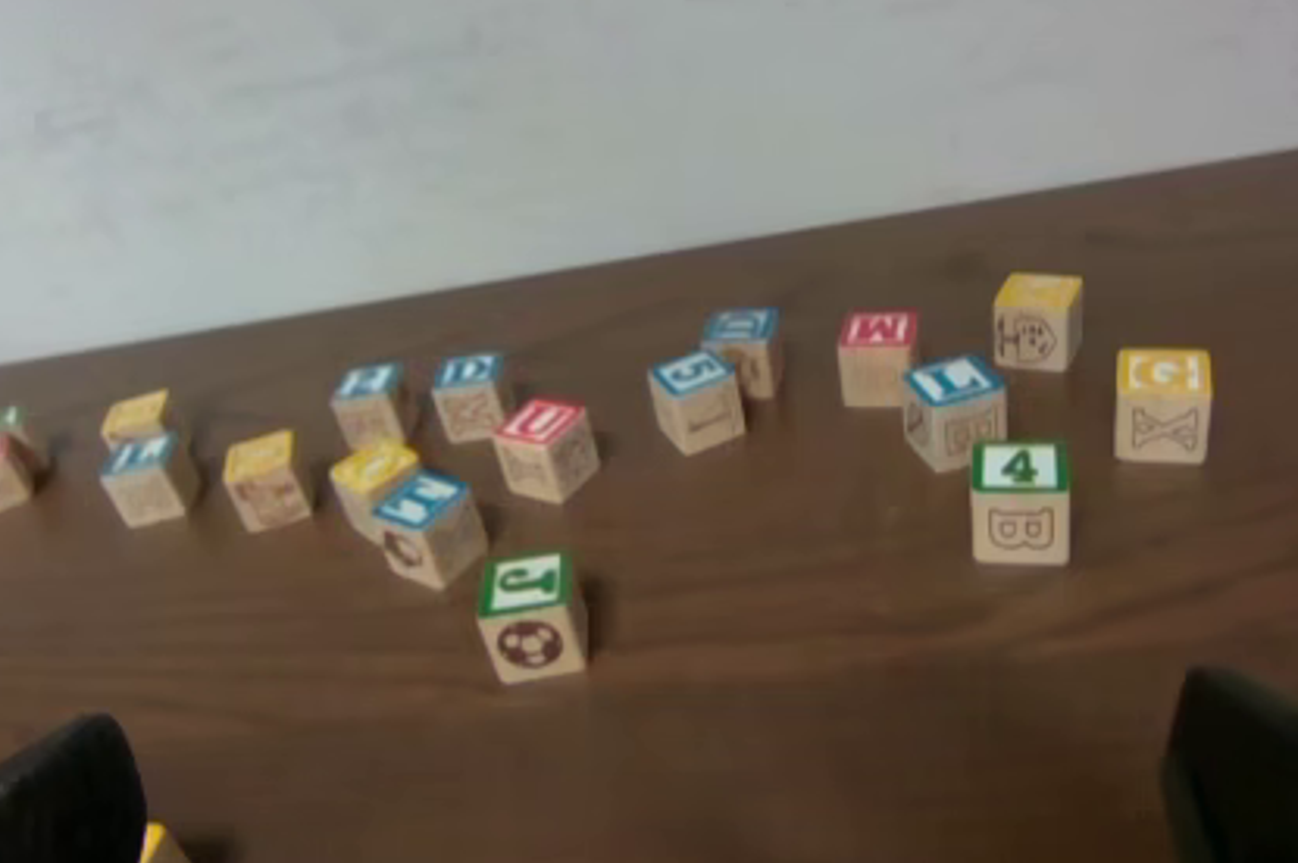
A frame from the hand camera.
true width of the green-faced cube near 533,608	1.3 inches.
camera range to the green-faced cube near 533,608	12.8 inches.
